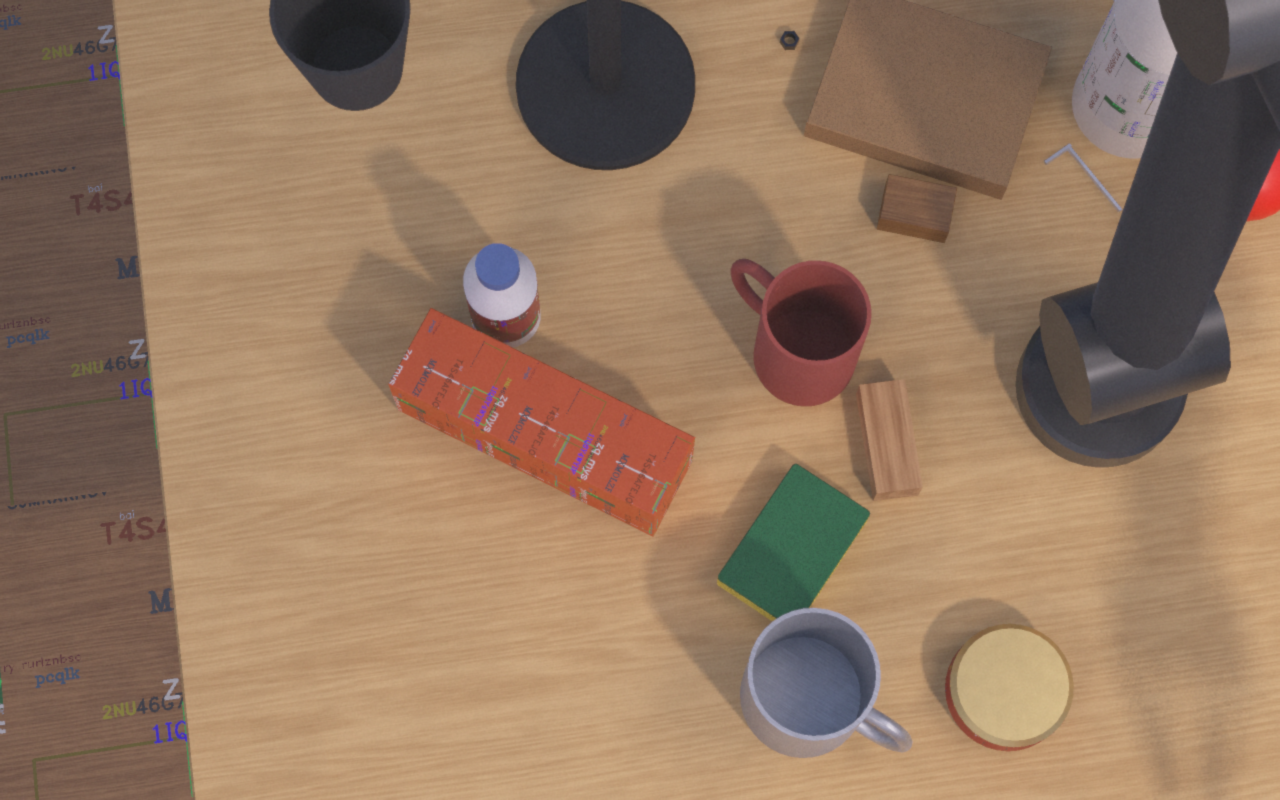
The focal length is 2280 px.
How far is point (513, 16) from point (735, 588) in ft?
1.55

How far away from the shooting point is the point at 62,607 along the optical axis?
7.949ft

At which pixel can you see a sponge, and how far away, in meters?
(793, 545), 1.594 meters

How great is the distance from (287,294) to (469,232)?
5.54 inches

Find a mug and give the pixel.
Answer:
[806,327]

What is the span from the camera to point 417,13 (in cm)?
172.4

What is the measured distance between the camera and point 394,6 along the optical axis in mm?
1389

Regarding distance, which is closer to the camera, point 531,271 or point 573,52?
point 531,271

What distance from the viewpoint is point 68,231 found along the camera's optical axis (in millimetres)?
2532

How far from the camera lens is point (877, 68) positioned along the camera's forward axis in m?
1.68

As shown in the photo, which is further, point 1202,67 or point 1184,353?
point 1184,353

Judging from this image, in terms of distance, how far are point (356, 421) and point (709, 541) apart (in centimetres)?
26.9

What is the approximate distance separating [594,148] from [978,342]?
0.32 metres

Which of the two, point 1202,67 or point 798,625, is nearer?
point 1202,67

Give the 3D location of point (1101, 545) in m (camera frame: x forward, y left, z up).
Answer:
(1.621, -0.329, -0.104)

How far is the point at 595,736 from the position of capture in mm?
1584

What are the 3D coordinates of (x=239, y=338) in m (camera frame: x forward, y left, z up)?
(1.657, 0.292, 0.045)

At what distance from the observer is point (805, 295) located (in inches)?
63.99

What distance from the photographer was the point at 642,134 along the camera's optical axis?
1.69 m
